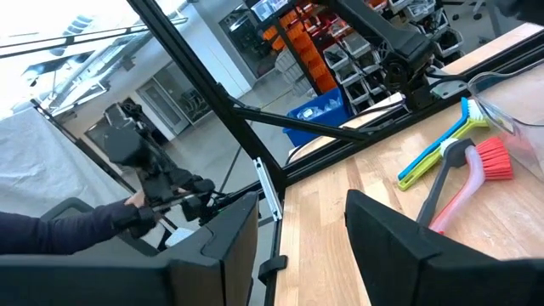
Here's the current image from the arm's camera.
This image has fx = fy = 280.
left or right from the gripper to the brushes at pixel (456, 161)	right
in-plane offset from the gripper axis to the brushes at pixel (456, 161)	right by 0.265 m, down by 0.099 m
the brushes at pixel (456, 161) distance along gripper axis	0.285 m
